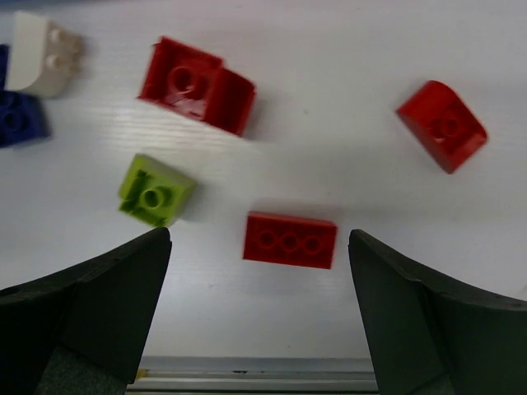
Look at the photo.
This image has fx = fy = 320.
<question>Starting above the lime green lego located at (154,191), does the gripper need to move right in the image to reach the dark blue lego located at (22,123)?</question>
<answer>no</answer>
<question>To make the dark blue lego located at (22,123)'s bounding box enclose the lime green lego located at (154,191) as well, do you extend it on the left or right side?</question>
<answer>right</answer>
